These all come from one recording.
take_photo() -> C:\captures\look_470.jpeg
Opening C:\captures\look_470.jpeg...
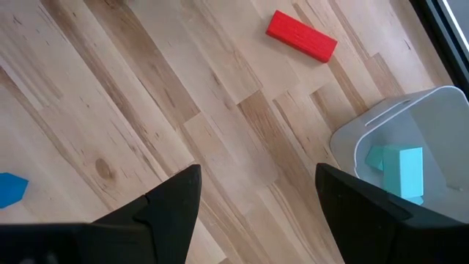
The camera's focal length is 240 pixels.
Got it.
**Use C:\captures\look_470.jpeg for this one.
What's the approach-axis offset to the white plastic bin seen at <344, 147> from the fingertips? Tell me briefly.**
Looks like 16.3 centimeters.

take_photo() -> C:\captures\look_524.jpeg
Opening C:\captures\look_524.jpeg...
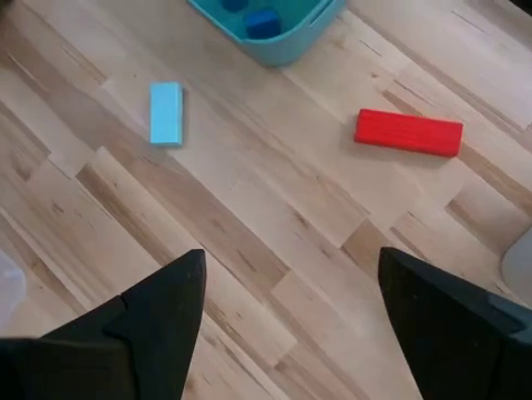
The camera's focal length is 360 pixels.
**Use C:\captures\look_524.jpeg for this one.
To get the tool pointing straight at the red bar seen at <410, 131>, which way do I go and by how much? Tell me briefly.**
Roughly 12.1 centimeters right and 0.1 centimeters up.

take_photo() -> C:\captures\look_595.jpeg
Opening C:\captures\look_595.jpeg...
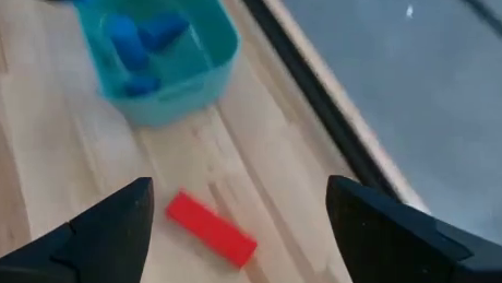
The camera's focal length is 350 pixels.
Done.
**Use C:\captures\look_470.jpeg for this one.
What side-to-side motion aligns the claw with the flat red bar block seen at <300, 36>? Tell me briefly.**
Probably 6.8 centimeters right.

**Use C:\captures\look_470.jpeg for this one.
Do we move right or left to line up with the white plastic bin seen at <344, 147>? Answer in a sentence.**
Pretty sure it's right.

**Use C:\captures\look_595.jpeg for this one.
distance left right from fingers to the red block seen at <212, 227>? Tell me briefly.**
Around 1.0 centimeters left.

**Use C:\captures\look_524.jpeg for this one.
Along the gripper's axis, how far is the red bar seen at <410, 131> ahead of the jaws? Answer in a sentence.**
That'd be 22.7 centimeters.

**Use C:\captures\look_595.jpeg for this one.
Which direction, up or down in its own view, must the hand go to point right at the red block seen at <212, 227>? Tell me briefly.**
Down, in the image.

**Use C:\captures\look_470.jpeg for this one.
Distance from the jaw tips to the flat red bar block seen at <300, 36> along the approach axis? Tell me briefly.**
About 23.3 centimeters along the axis.

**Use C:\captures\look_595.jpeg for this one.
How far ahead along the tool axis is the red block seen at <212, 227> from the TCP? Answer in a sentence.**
It's 18.2 centimeters.

